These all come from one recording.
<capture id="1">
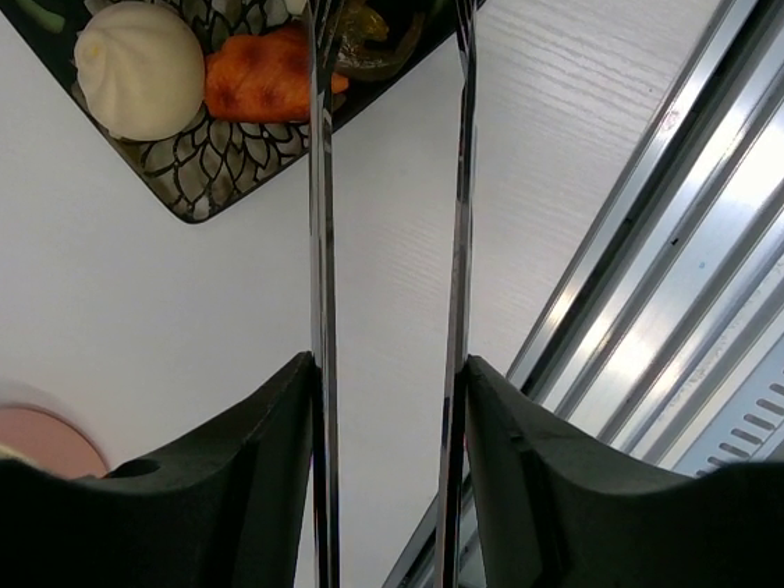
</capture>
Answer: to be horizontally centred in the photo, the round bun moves right.
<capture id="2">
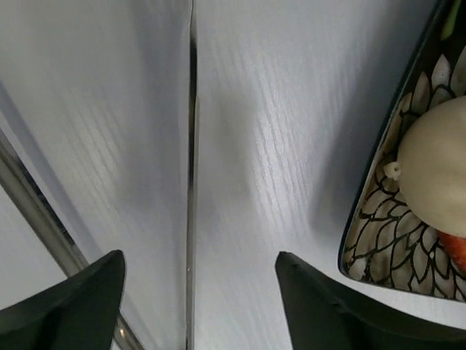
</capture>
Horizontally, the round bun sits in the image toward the right.
